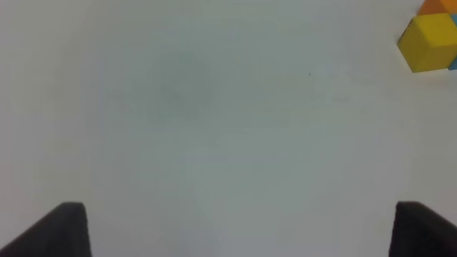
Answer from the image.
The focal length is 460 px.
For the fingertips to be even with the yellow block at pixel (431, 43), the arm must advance 13 inches.
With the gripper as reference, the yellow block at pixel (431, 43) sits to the right.
